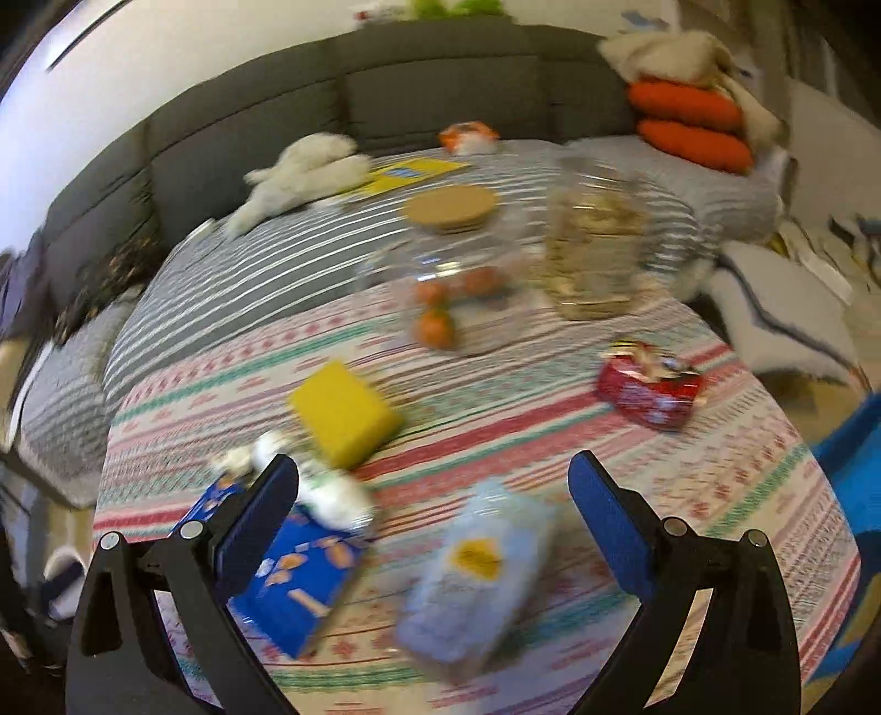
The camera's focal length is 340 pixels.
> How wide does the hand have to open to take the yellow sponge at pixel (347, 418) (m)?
0.058 m
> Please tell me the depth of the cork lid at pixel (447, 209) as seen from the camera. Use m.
0.253 m
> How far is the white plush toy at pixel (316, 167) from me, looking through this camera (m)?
0.516 m
